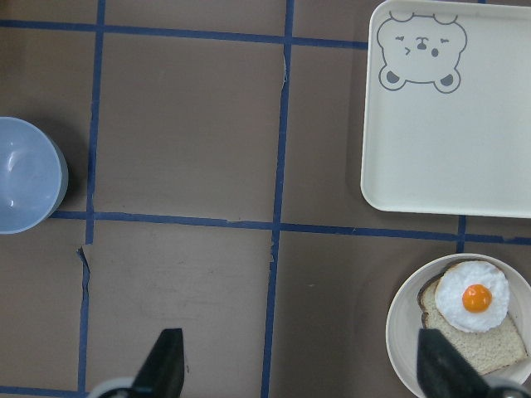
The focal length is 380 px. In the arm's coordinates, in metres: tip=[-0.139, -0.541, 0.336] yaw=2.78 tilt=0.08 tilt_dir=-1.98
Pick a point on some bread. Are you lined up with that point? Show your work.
Bread: at (496, 348)
Where the gripper would land: (276, 238)
Gap right in the image ≈ 0.274 m
Gap up in the image ≈ -0.140 m
Image right, in the arm's axes = (cos(yaw), sin(yaw)) = (cos(2.78), sin(2.78)) = (-0.935, 0.354)
Image up, in the arm's axes = (-sin(yaw), cos(yaw)) = (-0.354, -0.935)
Move = gap right · image right + gap up · image up = 0.274 · (-0.935, 0.354) + (-0.140) · (-0.354, -0.935) = (-0.207, 0.228) m
New position = tip + move = (-0.139, -0.541) + (-0.207, 0.228) = (-0.346, -0.313) m
Distance to move = √((-0.207)² + 0.228²) = 0.308 m
Lined up (within 0.02 m)? 0.308 ≥ 0.02, so no
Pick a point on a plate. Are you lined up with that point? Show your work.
Plate: at (402, 325)
Where the gripper would land: (276, 238)
Gap right in the image ≈ 0.162 m
Gap up in the image ≈ -0.114 m
Image right, in the arm's axes = (cos(yaw), sin(yaw)) = (cos(2.78), sin(2.78)) = (-0.935, 0.354)
Image up, in the arm's axes = (-sin(yaw), cos(yaw)) = (-0.354, -0.935)
Move = gap right · image right + gap up · image up = 0.162 · (-0.935, 0.354) + (-0.114) · (-0.354, -0.935) = (-0.111, 0.164) m
New position = tip + move = (-0.139, -0.541) + (-0.111, 0.164) = (-0.250, -0.377) m
Distance to move = √((-0.111)² + 0.164²) = 0.198 m
Lined up (within 0.02 m)? 0.198 ≥ 0.02, so no
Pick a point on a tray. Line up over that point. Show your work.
Tray: at (446, 130)
Where the gripper would land: (276, 238)
Gap right in the image ≈ 0.222 m
Gap up in the image ≈ 0.137 m
Image right, in the arm's axes = (cos(yaw), sin(yaw)) = (cos(2.78), sin(2.78)) = (-0.935, 0.354)
Image up, in the arm's axes = (-sin(yaw), cos(yaw)) = (-0.354, -0.935)
Move = gap right · image right + gap up · image up = 0.222 · (-0.935, 0.354) + 0.137 · (-0.354, -0.935) = (-0.256, -0.050) m
New position = tip + move = (-0.139, -0.541) + (-0.256, -0.050) = (-0.395, -0.591) m
Distance to move = √((-0.256)² + (-0.050)²) = 0.261 m
Lined up before the move (within 0.02 m)? 0.261 ≥ 0.02, so no
